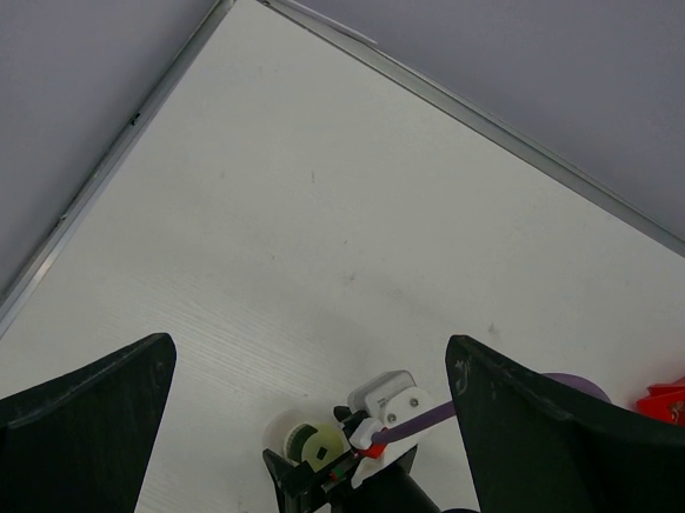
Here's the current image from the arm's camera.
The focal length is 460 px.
**Question:** how far do the fingers have to go forward to get to the cream bottle at pixel 305,445
Tell me briefly.
**Answer:** Approximately 59 mm.

**Question:** You're trying to reach the cream bottle at pixel 305,445. Move left or right? Tell me briefly.
**Answer:** Left, judging by the image.

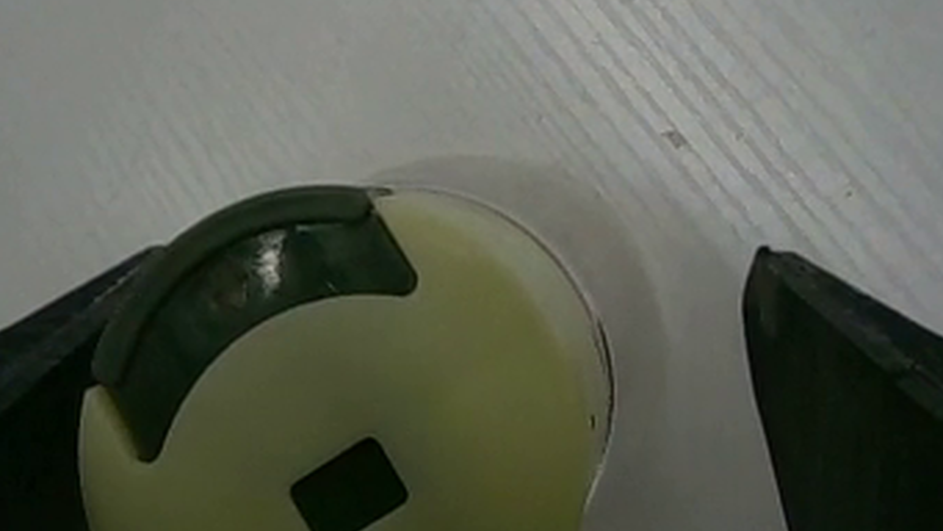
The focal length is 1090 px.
**Question:** You're trying to reach the squat cream bottle. Move left or right? Tell me briefly.
**Answer:** Left, judging by the image.

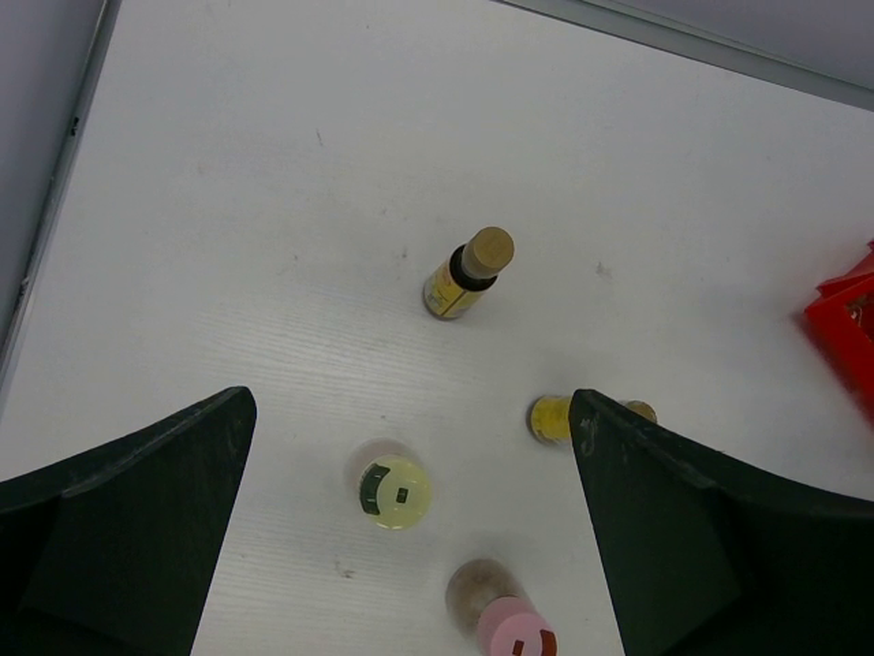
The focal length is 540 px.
**Question:** You're trying to reach the amber bottle at pixel 464,274. Move left or right? Tell me briefly.
**Answer:** Right, judging by the image.

